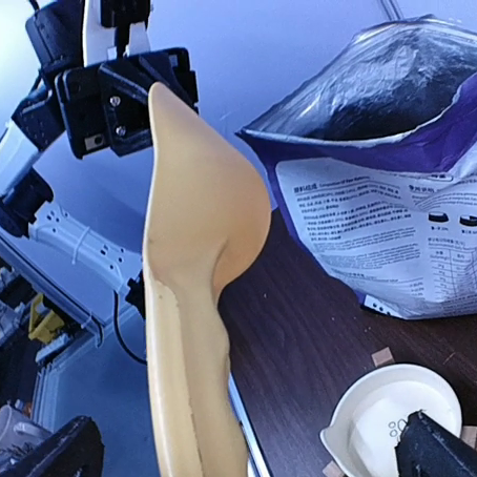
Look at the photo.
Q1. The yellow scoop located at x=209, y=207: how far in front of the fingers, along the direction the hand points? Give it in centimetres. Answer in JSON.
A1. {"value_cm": 5.3}

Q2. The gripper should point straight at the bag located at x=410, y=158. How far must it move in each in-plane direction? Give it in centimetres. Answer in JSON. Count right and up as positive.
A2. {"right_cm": 9.6, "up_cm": 6.0}

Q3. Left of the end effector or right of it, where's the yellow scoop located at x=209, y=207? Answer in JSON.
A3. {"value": "left"}

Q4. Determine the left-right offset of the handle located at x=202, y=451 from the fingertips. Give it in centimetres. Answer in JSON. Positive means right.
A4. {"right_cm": -1.2}

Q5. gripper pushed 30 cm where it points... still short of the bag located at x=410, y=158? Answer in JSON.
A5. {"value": false}

